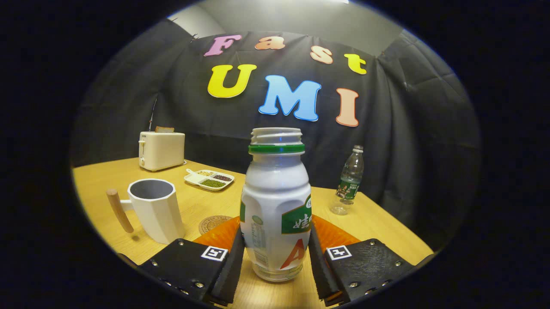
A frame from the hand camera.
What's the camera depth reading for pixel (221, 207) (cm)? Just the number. 30.7
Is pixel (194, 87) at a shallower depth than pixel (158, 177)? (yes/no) No
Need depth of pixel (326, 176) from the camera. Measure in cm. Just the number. 77.0
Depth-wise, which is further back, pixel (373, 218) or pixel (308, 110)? pixel (308, 110)
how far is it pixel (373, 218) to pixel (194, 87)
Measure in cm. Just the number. 122.2
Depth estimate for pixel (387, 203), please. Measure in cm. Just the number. 64.3
